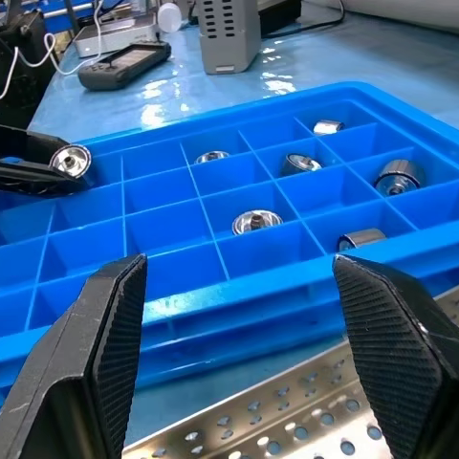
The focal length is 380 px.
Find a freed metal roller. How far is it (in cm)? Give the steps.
Position in the image: (345, 239)
Endpoints: (338, 244), (382, 233)
Apparent span = sqrt((382 - 338)^2 + (244 - 233)^2) = 45 px
True span ≈ 2.5 cm
Distance from the camera = focal length * true span / apparent span = 380 * 2.5 / 45 = 21.1 cm
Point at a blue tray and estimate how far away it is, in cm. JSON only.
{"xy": [9, 260], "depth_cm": 25.1}
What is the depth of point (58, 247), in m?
0.251
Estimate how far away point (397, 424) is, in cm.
7.2
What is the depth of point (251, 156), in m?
0.287
